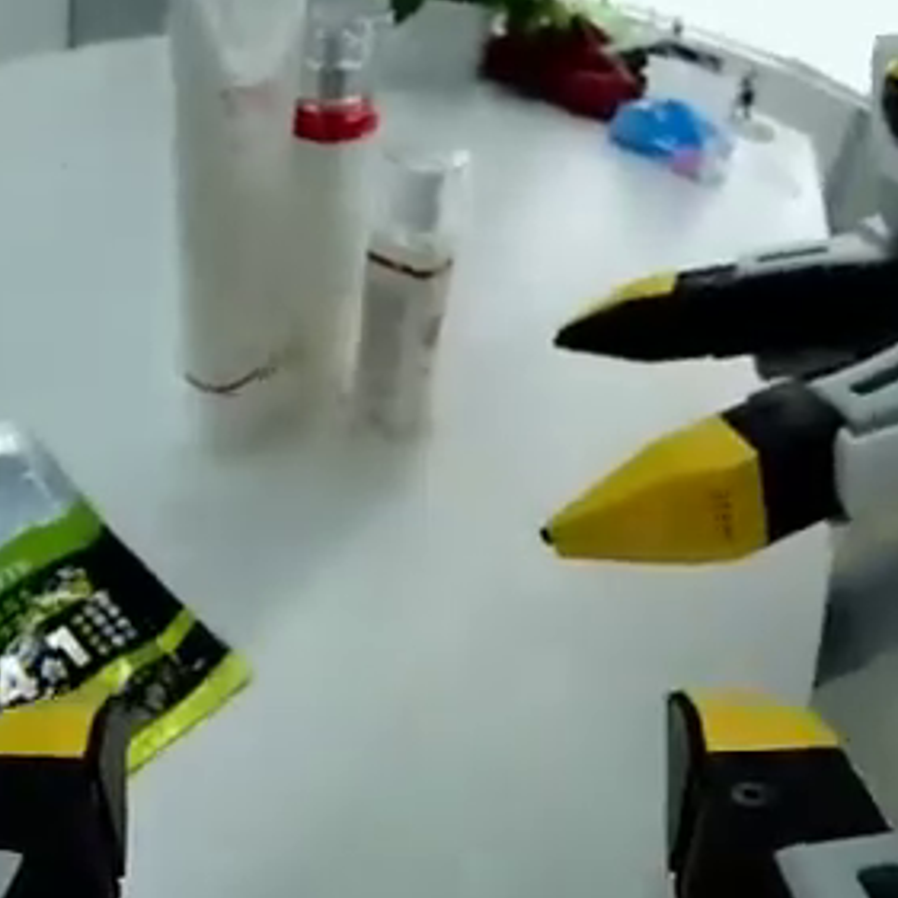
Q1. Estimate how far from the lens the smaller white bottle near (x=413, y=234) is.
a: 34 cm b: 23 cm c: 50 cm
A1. b: 23 cm

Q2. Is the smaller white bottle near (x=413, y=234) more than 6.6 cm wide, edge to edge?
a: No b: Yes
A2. a: No

